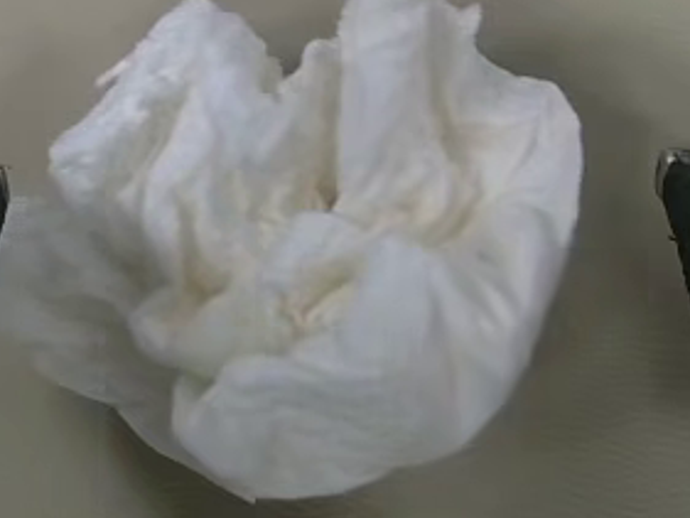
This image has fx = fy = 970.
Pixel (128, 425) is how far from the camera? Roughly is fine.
0.11 meters
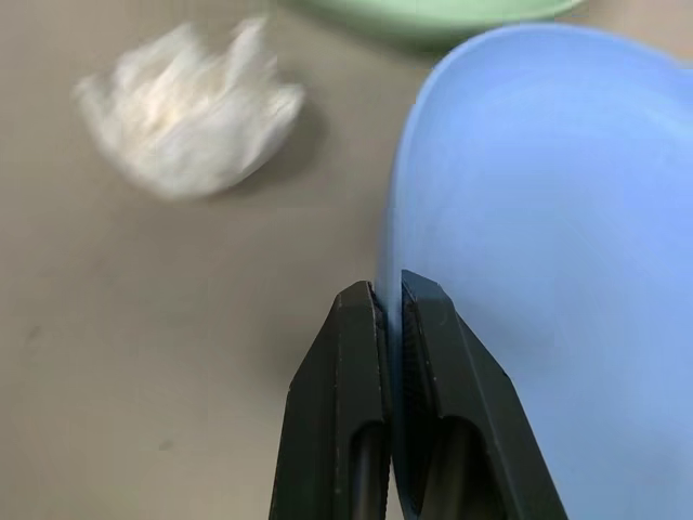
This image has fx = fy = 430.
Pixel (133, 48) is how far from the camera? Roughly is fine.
0.14 meters
